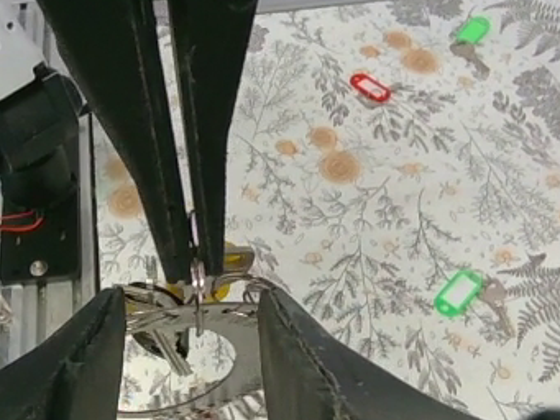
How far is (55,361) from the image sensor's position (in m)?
0.093

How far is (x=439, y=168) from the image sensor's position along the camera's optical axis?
2.073 ft

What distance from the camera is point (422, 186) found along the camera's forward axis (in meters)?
0.618

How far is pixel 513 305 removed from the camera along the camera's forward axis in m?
0.548

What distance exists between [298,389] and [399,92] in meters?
0.628

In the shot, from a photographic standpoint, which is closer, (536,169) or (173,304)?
(173,304)

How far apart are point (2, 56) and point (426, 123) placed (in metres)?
0.411

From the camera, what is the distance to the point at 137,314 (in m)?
0.169

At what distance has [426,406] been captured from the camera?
0.273ft

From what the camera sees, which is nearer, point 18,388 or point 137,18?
point 18,388

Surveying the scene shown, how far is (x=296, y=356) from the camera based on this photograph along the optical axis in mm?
101

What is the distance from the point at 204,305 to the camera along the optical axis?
6.71 inches

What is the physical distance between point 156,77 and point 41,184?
44.8cm

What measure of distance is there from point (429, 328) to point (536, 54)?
0.372m

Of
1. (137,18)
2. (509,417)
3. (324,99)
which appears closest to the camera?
(137,18)

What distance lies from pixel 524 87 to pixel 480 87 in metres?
0.046

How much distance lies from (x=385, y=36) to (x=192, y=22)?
0.657 meters

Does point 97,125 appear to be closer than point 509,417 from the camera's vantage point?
No

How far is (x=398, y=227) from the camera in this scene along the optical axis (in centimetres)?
58.7

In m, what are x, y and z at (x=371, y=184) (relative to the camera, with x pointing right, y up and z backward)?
(0.084, 0.024, -0.616)

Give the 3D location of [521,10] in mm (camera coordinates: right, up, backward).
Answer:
(276, 231, -785)

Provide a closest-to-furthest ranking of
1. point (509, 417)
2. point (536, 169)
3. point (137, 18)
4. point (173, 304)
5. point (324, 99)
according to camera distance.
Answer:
point (137, 18), point (173, 304), point (509, 417), point (536, 169), point (324, 99)

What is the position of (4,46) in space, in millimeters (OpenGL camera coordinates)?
(-196, 117, -437)
